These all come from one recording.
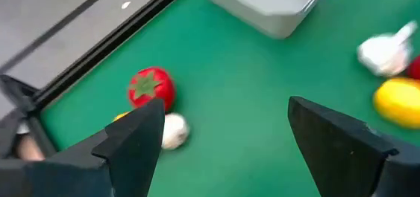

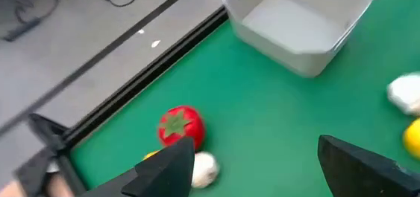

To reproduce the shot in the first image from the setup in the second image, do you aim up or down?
down

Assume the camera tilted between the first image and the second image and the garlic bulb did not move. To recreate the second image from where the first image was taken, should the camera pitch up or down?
up

